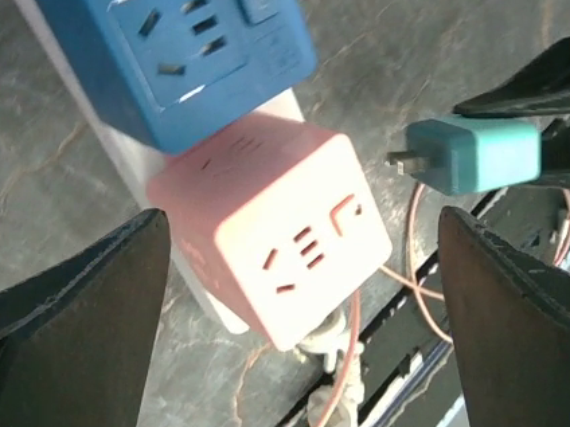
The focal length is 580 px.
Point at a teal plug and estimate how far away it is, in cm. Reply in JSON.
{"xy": [468, 156], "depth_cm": 23.4}
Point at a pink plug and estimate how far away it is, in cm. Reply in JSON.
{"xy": [265, 200], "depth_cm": 18.6}
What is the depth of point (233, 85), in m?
0.170
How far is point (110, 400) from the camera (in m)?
0.103
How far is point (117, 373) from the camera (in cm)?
10.7
